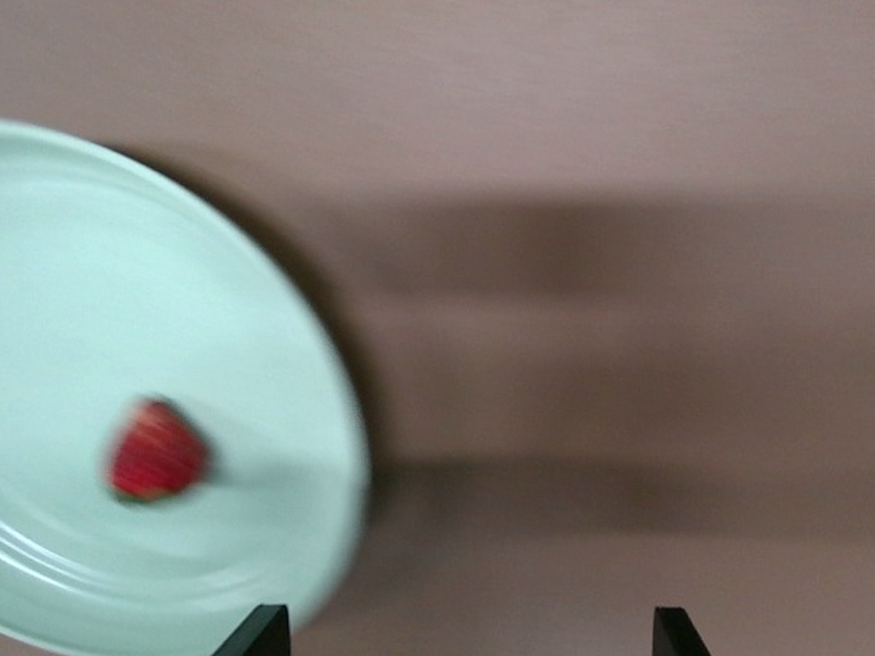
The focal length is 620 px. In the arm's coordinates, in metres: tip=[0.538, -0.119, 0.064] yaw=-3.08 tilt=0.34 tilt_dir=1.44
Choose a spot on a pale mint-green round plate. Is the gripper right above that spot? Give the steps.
Pale mint-green round plate: at (95, 396)
Going straight down, the gripper lands at: (496, 477)
Offset right in the picture ≈ -0.146 m
Offset up in the picture ≈ 0.033 m
Picture right, in the arm's axes = (cos(yaw), sin(yaw)) = (cos(-3.08), sin(-3.08)) = (-0.998, -0.062)
Picture up, in the arm's axes = (-sin(yaw), cos(yaw)) = (0.062, -0.998)
Move = offset right × picture right + offset up × picture up = -0.146 × (-0.998, -0.062) + 0.033 × (0.062, -0.998) = (0.148, -0.024) m
Goal = tip + move = (0.538, -0.119) + (0.148, -0.024) = (0.686, -0.143) m
Length of the move = √(0.148² + (-0.024)²) = 0.150 m
Lined up (within 0.02 m)? 0.150 ≥ 0.02, so no
